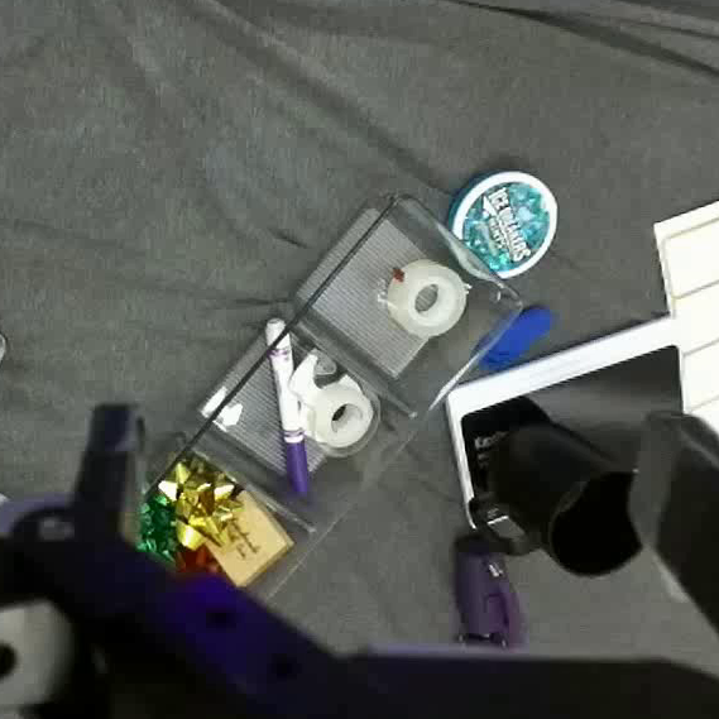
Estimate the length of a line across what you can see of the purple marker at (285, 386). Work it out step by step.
Real size ≈ 13.6 cm
Edges: (274, 318), (303, 496)
Size in the image = √((303 − 274)² + (496 − 318)²) = 180 px
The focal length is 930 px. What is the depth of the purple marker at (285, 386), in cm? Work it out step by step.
Depth = focal length × real size ÷ size in the image = 930 × 13.6 ÷ 180 = 70.3 cm
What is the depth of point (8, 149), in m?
0.593
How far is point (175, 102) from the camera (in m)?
0.602
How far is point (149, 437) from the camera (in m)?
0.681
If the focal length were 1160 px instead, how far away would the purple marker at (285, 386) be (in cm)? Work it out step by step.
Depth = focal length × real size ÷ size in the image = 1160 × 13.6 ÷ 180 = 87.6 cm
